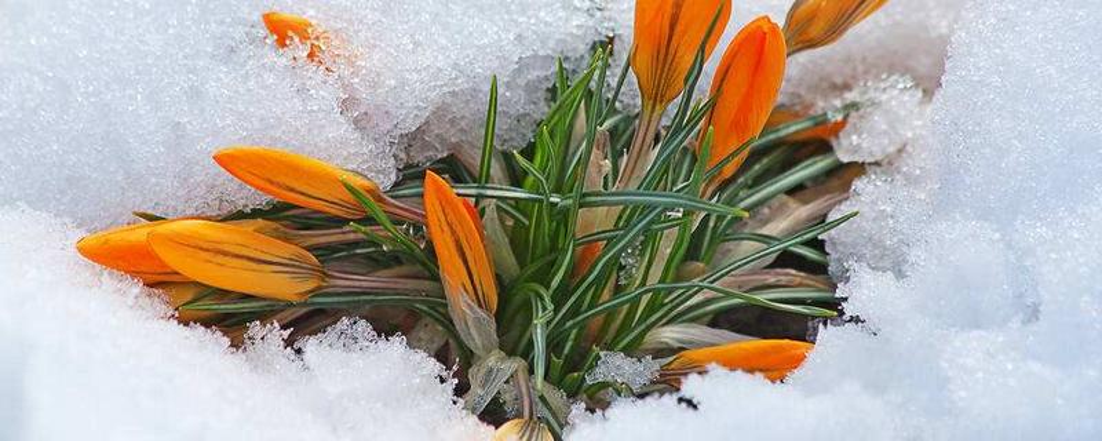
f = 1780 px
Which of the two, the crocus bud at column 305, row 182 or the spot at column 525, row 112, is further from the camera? the spot at column 525, row 112
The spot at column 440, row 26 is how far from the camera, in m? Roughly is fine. 0.34 metres
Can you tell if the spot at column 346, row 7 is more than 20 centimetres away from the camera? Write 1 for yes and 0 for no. 1
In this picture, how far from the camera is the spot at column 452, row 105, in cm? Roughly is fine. 34 centimetres
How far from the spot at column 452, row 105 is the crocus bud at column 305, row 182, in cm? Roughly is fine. 5 centimetres
